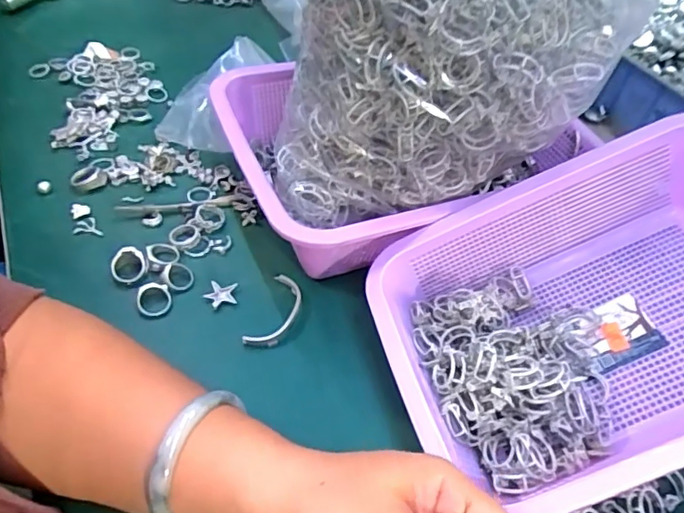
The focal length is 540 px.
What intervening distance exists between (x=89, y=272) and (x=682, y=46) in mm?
717

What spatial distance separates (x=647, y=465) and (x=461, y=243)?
0.583 ft

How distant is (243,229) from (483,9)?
25.8 centimetres

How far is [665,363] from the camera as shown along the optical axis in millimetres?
337

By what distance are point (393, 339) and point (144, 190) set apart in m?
0.262

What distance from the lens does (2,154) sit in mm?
492

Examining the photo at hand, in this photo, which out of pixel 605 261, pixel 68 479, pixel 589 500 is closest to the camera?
pixel 589 500

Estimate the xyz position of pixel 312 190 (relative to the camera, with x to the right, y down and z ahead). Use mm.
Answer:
(-21, -47, 387)

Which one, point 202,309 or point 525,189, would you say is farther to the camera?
point 202,309

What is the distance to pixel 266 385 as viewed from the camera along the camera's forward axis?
0.372 metres

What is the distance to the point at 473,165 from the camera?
38.4 centimetres

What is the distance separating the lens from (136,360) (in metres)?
0.289

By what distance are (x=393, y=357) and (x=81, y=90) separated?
429 mm

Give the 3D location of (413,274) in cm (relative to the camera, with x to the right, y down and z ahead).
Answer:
(5.1, 1.3, 38.2)

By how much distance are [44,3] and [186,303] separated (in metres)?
0.490

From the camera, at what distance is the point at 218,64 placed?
1.608 ft

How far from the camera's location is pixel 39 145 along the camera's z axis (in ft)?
1.620

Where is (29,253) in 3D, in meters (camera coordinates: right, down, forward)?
(-0.237, -0.003, 0.422)

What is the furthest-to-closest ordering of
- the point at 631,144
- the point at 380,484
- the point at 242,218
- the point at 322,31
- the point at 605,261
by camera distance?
1. the point at 242,218
2. the point at 605,261
3. the point at 631,144
4. the point at 322,31
5. the point at 380,484

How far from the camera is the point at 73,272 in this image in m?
0.412

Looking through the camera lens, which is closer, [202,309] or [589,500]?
[589,500]

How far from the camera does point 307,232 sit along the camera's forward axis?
350mm

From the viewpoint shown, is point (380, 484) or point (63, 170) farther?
point (63, 170)
